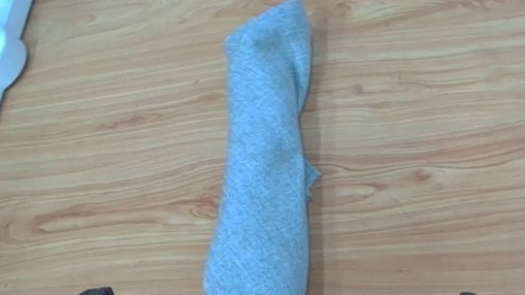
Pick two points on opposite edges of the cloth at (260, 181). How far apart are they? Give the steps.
True size ≈ 5.6 cm
Edge pixels: (224, 178), (311, 187)
Apparent size = √((311 − 224)² + (187 − 178)²) = 87 px
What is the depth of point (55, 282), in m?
0.45
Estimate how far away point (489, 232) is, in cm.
38.1
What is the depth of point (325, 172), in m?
0.43
